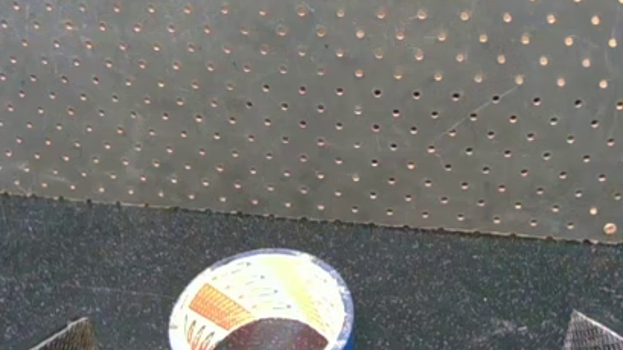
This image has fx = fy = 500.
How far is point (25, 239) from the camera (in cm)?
36.9
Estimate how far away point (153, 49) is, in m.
0.346
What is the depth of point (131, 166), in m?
0.390
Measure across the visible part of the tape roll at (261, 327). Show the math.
Real size ≈ 8.3 cm
Edge pixels: (171, 343), (352, 343)
Size in the image = 352 - 171 = 181 px
